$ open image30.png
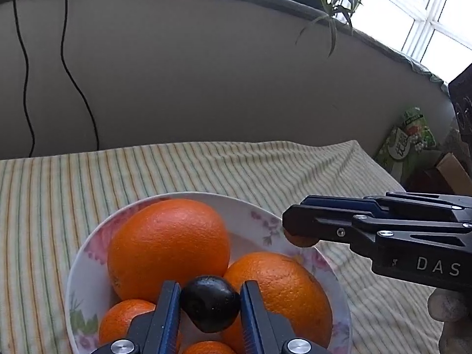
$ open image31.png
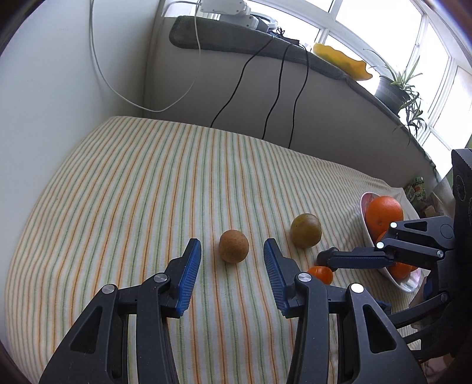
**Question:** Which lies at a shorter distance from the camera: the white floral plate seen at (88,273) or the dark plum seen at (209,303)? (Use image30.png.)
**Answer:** the dark plum

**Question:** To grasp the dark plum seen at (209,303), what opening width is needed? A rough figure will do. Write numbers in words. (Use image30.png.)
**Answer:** twenty-one millimetres

